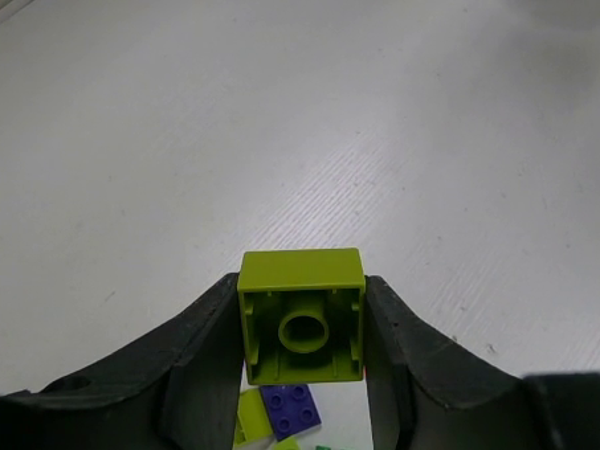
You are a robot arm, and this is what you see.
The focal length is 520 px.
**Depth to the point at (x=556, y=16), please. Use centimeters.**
About 49.6 centimeters.

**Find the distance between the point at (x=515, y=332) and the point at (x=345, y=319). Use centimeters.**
About 27.8 centimeters.

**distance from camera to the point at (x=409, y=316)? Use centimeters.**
About 10.6 centimeters.

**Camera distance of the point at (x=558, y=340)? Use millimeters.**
About 368 millimeters.

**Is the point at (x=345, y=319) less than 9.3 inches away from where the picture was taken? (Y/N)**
Y.

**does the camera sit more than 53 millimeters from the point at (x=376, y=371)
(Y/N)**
Y.

